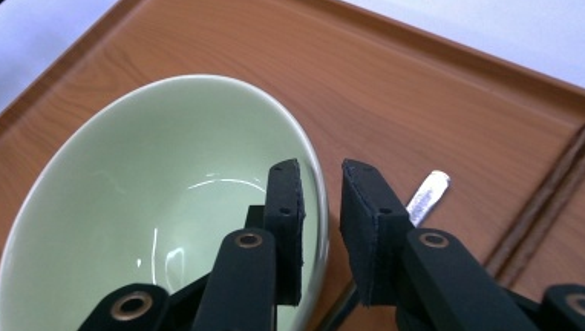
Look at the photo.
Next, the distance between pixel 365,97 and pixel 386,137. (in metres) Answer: ~0.027 metres
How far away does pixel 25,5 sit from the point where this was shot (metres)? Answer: ~0.354 metres
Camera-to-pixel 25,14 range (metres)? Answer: ~0.345 metres
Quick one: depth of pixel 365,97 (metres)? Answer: ~0.179 metres
